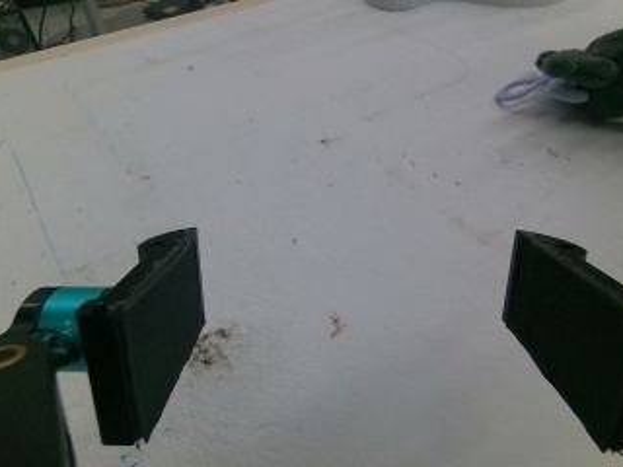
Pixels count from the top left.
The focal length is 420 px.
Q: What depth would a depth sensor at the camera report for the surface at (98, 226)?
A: Roughly 9.1 in.
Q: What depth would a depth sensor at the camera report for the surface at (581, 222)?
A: Roughly 9.1 in.
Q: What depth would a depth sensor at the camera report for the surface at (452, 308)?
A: Roughly 7.6 in.
